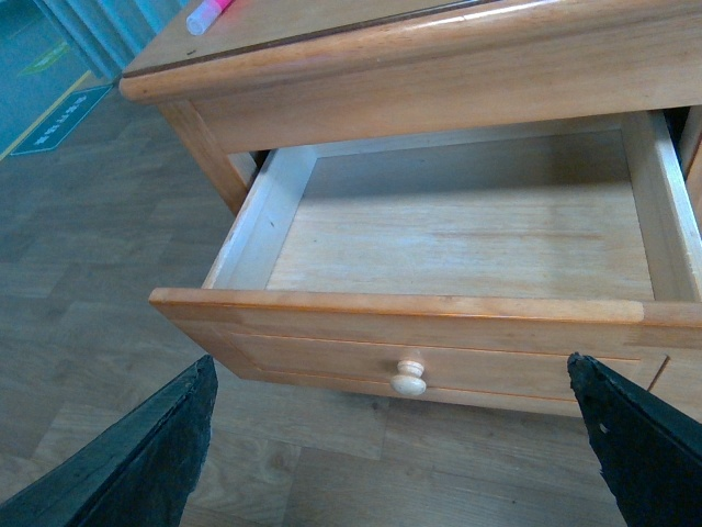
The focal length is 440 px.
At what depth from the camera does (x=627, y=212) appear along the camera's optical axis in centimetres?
36.4

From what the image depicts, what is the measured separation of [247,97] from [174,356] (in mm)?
628

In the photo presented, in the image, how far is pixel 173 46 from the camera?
359 millimetres

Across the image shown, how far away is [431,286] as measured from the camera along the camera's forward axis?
0.38m

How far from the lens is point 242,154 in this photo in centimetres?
42.6

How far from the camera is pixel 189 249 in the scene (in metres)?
1.01

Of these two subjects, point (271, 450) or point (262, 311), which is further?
point (271, 450)

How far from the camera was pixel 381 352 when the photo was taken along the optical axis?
298 mm

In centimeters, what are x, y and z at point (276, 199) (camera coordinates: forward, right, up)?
(45.3, -7.7, 7.2)

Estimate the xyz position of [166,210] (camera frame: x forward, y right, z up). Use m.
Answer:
(1.142, -0.487, 0.154)

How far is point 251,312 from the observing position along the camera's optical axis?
0.29 metres

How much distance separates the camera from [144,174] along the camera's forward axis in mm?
1296

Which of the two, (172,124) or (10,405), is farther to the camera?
(10,405)

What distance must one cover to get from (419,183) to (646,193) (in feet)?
0.66

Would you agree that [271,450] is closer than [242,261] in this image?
No

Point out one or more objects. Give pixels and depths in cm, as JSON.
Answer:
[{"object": "drawer", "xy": [329, 318], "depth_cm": 27.4}]

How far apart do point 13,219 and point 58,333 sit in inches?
25.82

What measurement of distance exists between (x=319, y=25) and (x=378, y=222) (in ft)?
0.64
